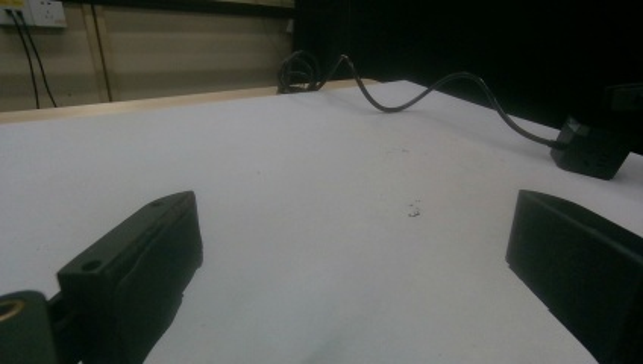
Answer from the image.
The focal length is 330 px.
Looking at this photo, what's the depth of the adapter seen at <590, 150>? roughly 378 mm
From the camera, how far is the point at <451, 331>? roughly 184 mm
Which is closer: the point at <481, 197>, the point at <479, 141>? the point at <481, 197>
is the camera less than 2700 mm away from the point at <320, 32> yes
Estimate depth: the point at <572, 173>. roughly 400 mm
